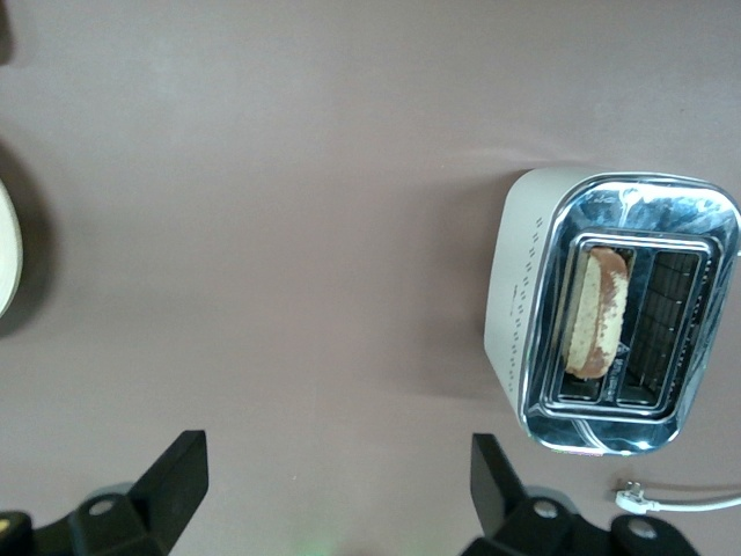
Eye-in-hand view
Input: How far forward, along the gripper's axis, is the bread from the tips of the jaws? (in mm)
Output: 171
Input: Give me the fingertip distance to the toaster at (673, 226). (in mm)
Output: 321
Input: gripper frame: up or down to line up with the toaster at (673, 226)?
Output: up
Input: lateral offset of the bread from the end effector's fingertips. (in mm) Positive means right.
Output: 181
